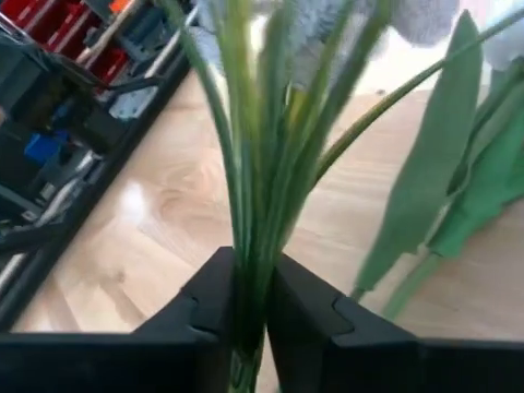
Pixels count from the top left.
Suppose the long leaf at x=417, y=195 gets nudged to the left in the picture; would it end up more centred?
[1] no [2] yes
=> 2
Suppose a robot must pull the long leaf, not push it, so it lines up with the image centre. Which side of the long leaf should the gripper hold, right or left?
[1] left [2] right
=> 1
